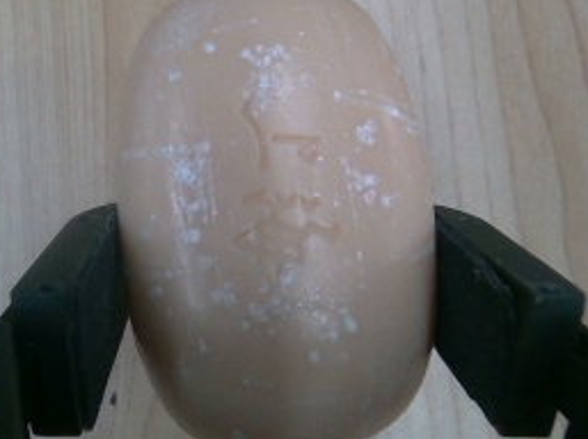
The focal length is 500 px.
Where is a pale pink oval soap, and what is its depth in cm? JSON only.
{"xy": [277, 234], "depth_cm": 7.3}
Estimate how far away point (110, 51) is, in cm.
14.4
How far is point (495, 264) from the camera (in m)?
0.074
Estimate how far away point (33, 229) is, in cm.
13.8
